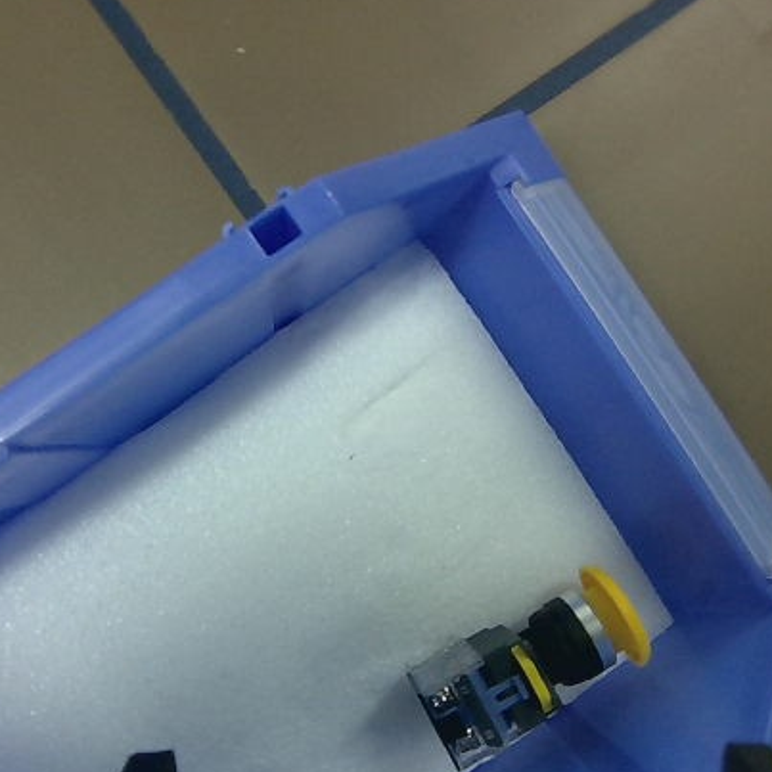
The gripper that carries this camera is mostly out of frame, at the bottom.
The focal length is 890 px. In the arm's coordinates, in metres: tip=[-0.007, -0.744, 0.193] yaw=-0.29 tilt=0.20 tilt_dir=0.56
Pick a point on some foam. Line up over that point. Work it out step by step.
Foam: at (225, 600)
Where the gripper would land: (353, 625)
Error right in the picture ~ -0.046 m
Error up in the picture ~ 0.011 m
Picture right, in the arm's axes = (cos(yaw), sin(yaw)) = (cos(-0.29), sin(-0.29)) = (0.958, -0.286)
Picture up, in the arm's axes = (-sin(yaw), cos(yaw)) = (0.286, 0.958)
Move = error right * picture right + error up * picture up = -0.046 * (0.958, -0.286) + 0.011 * (0.286, 0.958) = (-0.041, 0.024) m
Target = tip + move = (-0.007, -0.744) + (-0.041, 0.024) = (-0.048, -0.720) m
Length of the move = sqrt((-0.041)**2 + 0.024**2) = 0.048 m
Already lined up (within 0.02 m)? 0.048 >= 0.02, so no
